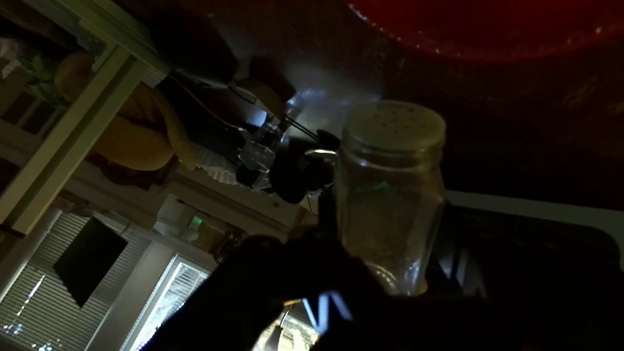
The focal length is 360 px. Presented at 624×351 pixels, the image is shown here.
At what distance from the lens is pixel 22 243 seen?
2.270m

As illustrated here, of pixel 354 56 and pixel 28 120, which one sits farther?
pixel 28 120

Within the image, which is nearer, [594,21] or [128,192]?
[594,21]

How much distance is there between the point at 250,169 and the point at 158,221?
144.5cm

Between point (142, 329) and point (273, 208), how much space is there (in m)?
1.326

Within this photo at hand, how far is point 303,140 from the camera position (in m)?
0.564

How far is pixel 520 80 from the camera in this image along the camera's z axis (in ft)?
0.814

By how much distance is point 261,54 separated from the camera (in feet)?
1.245

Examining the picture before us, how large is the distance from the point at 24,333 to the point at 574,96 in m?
3.035

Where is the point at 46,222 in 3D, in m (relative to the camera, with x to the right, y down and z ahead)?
(-1.745, 0.299, 2.328)

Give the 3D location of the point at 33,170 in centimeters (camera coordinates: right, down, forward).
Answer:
(-29.8, -0.7, 38.0)

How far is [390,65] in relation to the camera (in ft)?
0.979

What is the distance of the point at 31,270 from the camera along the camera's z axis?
2.320 metres

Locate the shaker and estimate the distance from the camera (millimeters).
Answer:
[390,204], 143 millimeters

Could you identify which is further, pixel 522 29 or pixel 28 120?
pixel 28 120

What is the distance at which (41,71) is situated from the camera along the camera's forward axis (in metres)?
0.665

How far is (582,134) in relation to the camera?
0.883 feet

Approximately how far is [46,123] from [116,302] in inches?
46.27
